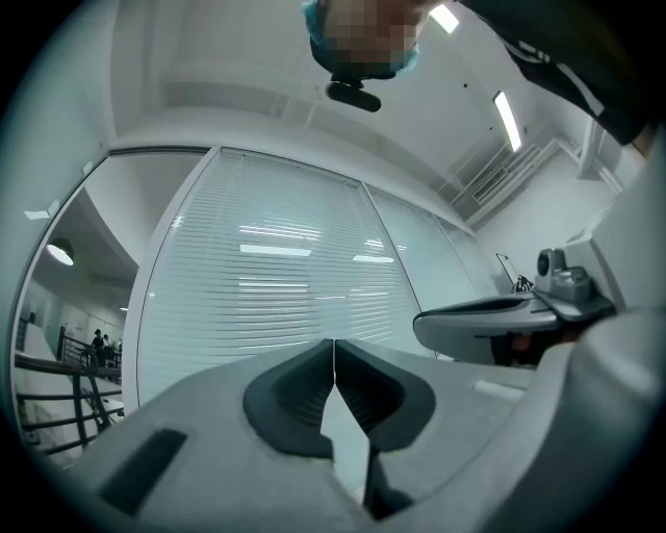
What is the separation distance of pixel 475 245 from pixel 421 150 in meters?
1.860

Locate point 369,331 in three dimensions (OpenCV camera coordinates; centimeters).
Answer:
(14.7, 26.9, 58.0)

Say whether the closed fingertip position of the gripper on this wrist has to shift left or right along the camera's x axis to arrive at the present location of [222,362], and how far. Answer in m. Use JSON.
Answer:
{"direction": "left", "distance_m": 0.307}

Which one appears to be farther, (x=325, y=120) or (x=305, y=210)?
(x=325, y=120)

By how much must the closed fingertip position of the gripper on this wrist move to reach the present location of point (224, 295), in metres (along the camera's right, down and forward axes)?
(-0.342, 0.045, 0.314)

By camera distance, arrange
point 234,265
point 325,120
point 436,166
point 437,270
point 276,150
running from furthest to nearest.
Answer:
point 436,166, point 325,120, point 437,270, point 276,150, point 234,265

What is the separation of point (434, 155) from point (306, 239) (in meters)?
2.915

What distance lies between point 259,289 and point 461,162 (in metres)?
3.766

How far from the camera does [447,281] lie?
105.2 centimetres

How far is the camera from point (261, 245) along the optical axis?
0.570 meters

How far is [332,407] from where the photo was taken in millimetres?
382

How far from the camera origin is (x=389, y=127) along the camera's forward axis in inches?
67.45

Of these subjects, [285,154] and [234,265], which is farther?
[285,154]

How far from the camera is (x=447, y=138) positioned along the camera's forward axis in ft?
5.999

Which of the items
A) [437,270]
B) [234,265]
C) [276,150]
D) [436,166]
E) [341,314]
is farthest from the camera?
[436,166]

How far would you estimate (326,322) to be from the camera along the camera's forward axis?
0.529m

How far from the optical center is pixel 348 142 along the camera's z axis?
70.87 inches

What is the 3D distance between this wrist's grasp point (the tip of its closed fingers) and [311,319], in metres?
0.432

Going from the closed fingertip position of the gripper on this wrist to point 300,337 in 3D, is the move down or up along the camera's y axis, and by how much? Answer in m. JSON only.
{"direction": "down", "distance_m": 0.183}

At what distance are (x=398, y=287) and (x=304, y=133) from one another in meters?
1.642

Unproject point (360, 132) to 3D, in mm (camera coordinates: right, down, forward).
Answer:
(381, -1785, 1766)

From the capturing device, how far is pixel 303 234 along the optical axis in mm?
687

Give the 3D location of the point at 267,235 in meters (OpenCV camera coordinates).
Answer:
(-0.261, -0.111, 0.604)

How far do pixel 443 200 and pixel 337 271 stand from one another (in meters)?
3.269

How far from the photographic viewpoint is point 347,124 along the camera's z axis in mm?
1648

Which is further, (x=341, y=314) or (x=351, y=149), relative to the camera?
(x=351, y=149)

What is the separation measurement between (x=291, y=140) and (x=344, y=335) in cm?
149.3
